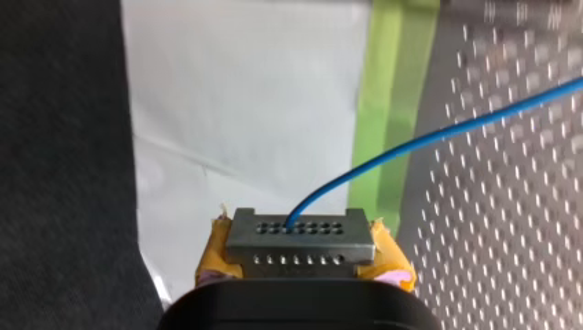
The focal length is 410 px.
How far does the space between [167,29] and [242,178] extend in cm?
17.1

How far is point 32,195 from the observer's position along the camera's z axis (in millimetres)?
468

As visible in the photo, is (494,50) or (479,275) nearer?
(494,50)

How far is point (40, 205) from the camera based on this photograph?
18.90 inches

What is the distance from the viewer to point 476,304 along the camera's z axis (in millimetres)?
384

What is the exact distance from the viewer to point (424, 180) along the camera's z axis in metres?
0.357

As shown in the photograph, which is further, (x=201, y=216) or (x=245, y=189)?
(x=201, y=216)

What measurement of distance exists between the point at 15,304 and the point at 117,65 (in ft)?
0.987

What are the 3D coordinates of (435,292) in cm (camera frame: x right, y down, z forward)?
(13.6, 11.1, 39.9)

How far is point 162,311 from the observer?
0.679 meters

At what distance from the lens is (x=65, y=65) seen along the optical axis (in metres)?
0.434

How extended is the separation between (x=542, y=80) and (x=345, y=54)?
0.145 metres

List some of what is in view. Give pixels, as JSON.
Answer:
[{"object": "metal connector", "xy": [299, 233]}, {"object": "blue cable", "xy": [425, 138]}]

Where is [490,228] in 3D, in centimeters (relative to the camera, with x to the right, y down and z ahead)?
(16.5, 4.4, 34.7)

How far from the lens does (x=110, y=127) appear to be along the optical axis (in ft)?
1.630

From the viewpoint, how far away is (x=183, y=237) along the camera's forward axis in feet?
1.844

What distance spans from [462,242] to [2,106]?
1.496 ft

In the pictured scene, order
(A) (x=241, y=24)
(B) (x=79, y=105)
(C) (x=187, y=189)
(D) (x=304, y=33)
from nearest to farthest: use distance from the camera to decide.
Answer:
(D) (x=304, y=33) < (A) (x=241, y=24) < (B) (x=79, y=105) < (C) (x=187, y=189)
